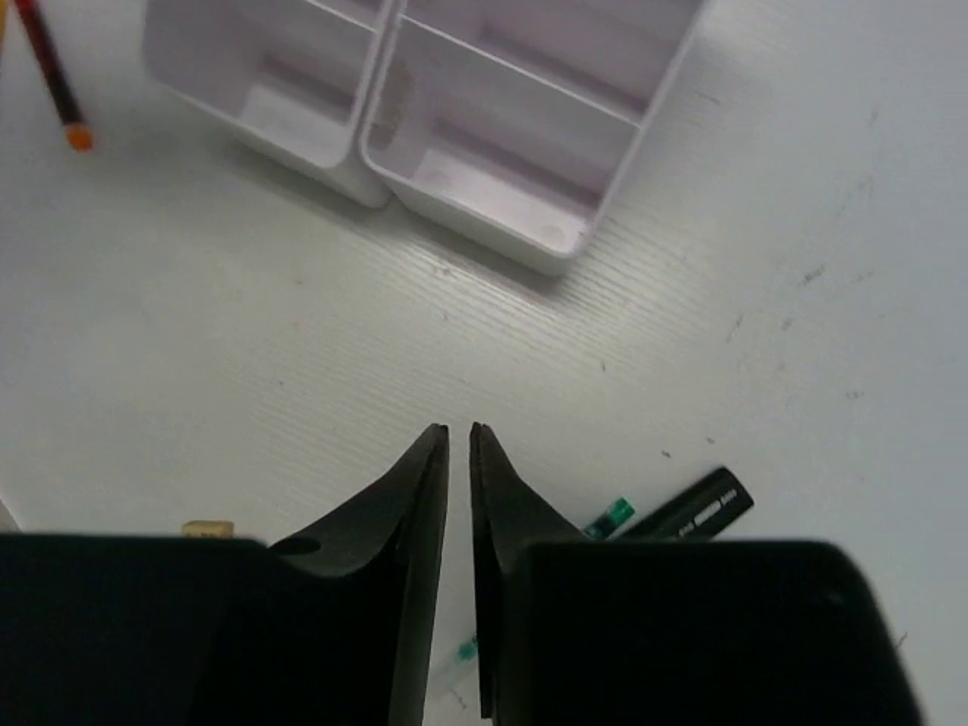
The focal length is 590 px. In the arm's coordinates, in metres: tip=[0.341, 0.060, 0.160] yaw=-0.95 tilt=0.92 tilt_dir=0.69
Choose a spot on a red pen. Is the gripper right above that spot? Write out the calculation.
Red pen: at (79, 135)
Going straight down, the gripper lands at: (497, 413)
Error right in the image ≈ -0.220 m
Error up in the image ≈ 0.143 m
Image right, in the arm's axes = (cos(yaw), sin(yaw)) = (cos(-0.95), sin(-0.95)) = (0.582, -0.813)
Image up, in the arm's axes = (-sin(yaw), cos(yaw)) = (0.813, 0.582)
Move = error right · image right + error up · image up = -0.220 · (0.582, -0.813) + 0.143 · (0.813, 0.582) = (-0.012, 0.262) m
Target = tip + move = (0.341, 0.060) + (-0.012, 0.262) = (0.329, 0.322) m
Distance to move = √((-0.012)² + 0.262²) = 0.262 m
Lined up (within 0.02 m)? 0.262 ≥ 0.02, so no
